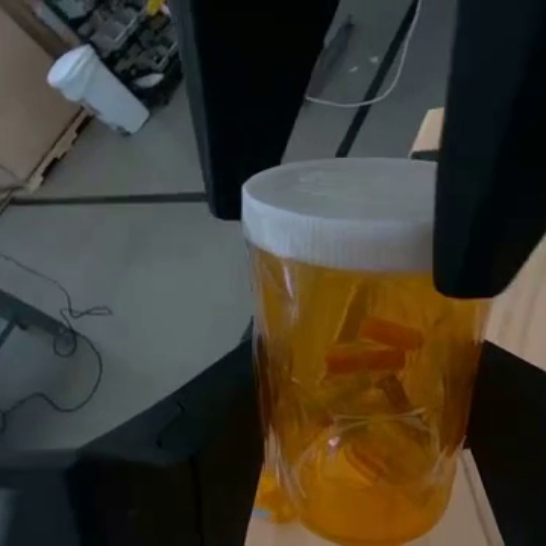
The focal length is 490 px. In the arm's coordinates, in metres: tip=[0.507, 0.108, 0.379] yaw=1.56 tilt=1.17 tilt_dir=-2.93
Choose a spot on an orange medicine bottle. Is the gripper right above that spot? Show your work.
Orange medicine bottle: at (361, 395)
Going straight down, the gripper lands at: (371, 362)
Gap right in the picture: about 0.007 m (as if seen from straight overhead; perspective puts the point's pixel left of the landing spot)
Gap up in the picture: about -0.022 m
Picture right, in the arm's axes = (cos(yaw), sin(yaw)) = (cos(1.56), sin(1.56)) = (0.011, 1.000)
Picture up, in the arm's axes = (-sin(yaw), cos(yaw)) = (-1.000, 0.011)
Move = gap right * picture right + gap up * picture up = 0.007 * (0.011, 1.000) + (-0.022) * (-1.000, 0.011) = (0.022, 0.007) m
Target = tip + move = (0.507, 0.108) + (0.022, 0.007) = (0.529, 0.115) m
Length of the move = sqrt(0.022^2 + 0.007^2) = 0.023 m
Lined up (within 0.02 m)? 0.023 >= 0.02, so no
